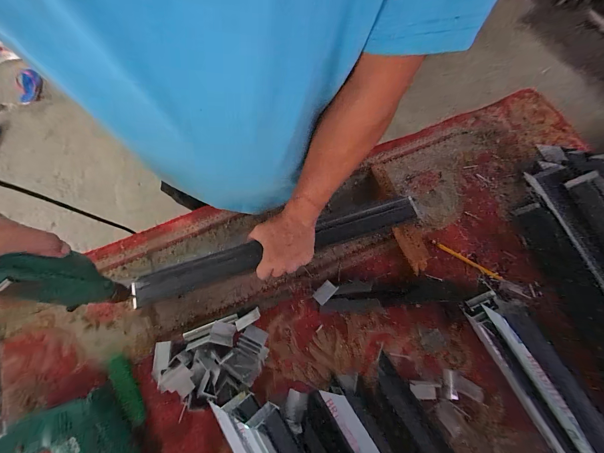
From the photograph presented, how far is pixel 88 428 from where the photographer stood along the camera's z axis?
39.0cm

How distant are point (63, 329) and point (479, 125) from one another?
3.128 feet

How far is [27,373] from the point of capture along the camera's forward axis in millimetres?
452

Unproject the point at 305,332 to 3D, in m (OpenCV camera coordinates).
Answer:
(0.005, 0.190, 0.495)

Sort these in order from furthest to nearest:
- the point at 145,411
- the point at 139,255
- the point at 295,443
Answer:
the point at 139,255 → the point at 145,411 → the point at 295,443

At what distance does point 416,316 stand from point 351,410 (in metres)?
0.200

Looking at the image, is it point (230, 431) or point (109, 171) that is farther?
point (109, 171)

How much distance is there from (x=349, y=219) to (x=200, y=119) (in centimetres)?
36.2

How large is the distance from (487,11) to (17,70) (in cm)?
235.8

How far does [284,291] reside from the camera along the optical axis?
1.693 ft

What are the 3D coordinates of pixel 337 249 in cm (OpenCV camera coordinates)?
(7.0, 4.4, 54.1)

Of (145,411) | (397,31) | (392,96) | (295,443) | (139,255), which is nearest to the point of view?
(397,31)

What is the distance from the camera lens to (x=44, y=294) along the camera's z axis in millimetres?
292

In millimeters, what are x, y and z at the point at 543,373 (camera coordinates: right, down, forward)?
(357, 218, 408)

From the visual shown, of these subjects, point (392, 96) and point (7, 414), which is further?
point (7, 414)

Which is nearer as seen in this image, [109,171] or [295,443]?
[295,443]

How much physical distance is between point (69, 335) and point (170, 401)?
21.7 centimetres

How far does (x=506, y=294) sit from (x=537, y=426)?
8.02 inches

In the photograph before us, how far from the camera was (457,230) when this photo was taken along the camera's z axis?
0.561 metres

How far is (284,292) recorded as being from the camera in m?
0.515

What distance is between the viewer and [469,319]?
0.490 metres

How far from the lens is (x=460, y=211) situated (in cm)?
57.1

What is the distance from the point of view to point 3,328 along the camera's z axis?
472 mm
